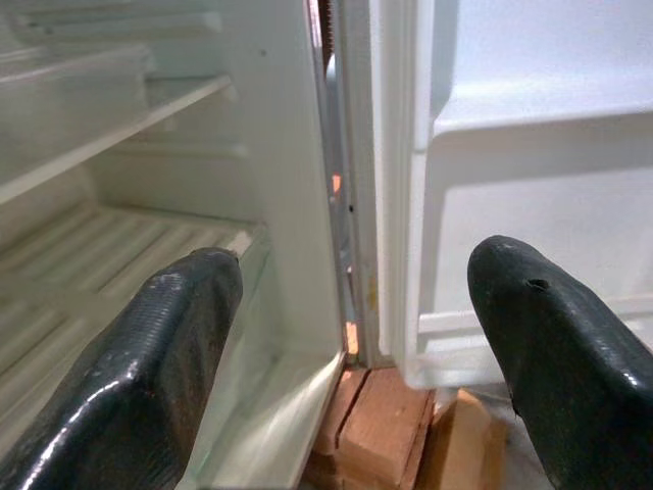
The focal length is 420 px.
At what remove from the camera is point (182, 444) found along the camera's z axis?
69 mm

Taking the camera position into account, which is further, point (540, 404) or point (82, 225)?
point (82, 225)

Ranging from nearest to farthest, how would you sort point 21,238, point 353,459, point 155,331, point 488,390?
1. point 155,331
2. point 21,238
3. point 353,459
4. point 488,390

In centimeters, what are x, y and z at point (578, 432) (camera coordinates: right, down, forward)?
(3.9, 2.9, 6.4)

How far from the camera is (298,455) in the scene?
0.514 m

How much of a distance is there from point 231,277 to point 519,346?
0.062 m

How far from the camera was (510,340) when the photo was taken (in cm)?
8.4

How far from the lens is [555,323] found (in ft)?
0.225

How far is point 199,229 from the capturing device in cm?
47.4

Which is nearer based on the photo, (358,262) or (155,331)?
(155,331)

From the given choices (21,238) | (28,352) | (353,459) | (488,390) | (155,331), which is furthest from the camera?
(488,390)

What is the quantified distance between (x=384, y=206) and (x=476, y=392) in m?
0.578

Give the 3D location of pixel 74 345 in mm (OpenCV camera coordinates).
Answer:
(-211, 83, 342)

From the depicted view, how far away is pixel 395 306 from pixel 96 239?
0.351 meters

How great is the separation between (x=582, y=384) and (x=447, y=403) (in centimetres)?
79.3

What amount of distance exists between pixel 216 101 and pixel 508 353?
1.340ft

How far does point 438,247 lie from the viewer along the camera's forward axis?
49.5cm

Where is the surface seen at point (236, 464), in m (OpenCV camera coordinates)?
(-0.113, 0.263, 0.497)

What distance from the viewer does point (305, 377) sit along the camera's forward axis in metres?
0.601

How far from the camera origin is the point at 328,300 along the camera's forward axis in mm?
565

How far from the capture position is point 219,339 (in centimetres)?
8.7

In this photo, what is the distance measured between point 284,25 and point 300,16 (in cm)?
1.7
